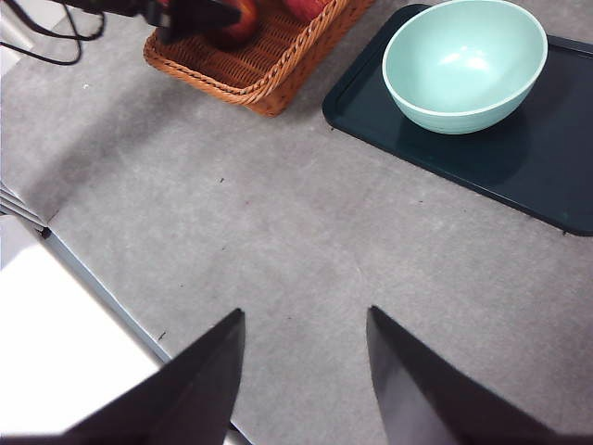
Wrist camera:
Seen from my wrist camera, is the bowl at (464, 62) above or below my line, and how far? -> Up 0.069 m
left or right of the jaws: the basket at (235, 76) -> Left
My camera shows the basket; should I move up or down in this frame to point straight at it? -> Up
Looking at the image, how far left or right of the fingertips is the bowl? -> Right 0.144 m
